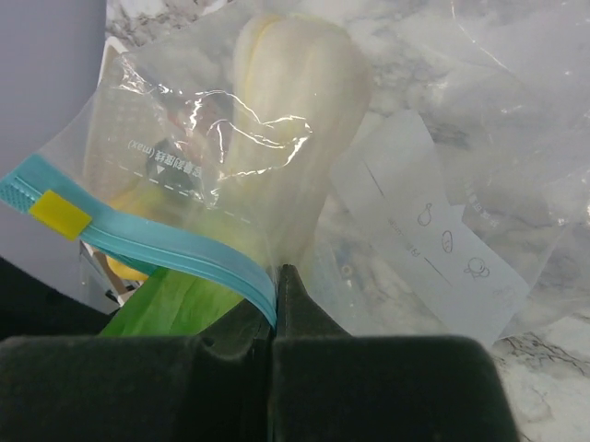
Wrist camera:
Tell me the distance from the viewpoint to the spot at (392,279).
Around 316 mm.
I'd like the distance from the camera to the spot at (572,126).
Around 219 mm.
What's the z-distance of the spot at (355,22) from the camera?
Around 292 mm.
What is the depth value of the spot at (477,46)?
Around 242 mm.
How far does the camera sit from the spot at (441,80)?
Around 261 mm.
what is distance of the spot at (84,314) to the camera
Around 176 mm.
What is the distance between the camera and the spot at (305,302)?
Around 99 mm.
